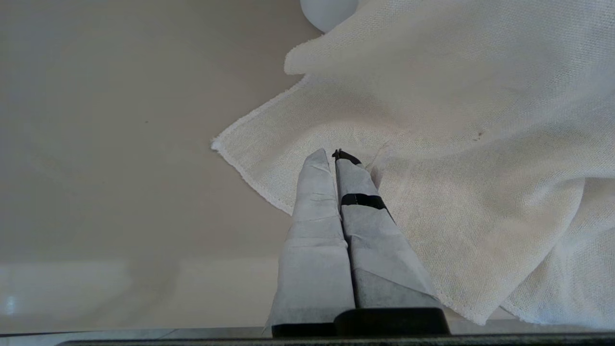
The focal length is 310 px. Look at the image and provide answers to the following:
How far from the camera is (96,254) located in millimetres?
318

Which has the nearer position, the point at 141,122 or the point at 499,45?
the point at 499,45

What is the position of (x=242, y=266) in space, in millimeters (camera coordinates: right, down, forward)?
(-68, 94, 314)

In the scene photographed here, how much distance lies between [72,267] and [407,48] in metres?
0.38

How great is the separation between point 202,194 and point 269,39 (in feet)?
0.59

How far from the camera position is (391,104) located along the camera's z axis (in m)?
0.28

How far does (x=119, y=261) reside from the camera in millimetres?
317

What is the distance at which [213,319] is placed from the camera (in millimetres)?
308

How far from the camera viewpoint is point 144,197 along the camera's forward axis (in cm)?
32.2

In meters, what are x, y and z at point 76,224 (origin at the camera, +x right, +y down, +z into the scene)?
(-0.245, 0.052, 0.321)

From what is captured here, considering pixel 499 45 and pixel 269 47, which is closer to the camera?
pixel 499 45

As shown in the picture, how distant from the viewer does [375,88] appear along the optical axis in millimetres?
275

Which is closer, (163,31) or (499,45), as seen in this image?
(499,45)

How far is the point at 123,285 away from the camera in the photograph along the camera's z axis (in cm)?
31.5

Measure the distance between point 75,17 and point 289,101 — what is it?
9.97 inches

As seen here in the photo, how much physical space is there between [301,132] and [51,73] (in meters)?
0.28

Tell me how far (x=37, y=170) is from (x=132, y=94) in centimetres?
12.9

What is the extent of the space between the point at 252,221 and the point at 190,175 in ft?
0.27

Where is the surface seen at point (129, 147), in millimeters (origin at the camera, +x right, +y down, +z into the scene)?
(-191, -29, 325)

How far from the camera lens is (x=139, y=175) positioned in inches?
12.73

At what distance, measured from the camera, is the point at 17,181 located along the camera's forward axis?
325 mm
